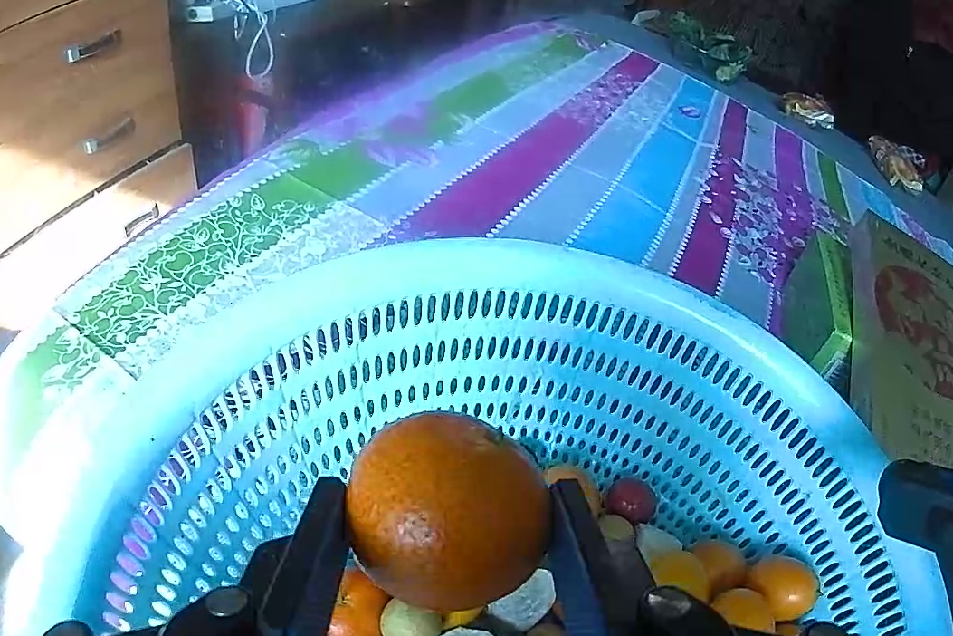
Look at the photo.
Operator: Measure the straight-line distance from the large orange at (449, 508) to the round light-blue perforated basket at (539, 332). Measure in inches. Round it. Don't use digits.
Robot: seven inches
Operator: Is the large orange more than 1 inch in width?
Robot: yes
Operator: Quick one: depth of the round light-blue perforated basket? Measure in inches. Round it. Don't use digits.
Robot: eleven inches
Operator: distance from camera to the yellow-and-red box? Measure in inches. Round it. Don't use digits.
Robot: eleven inches
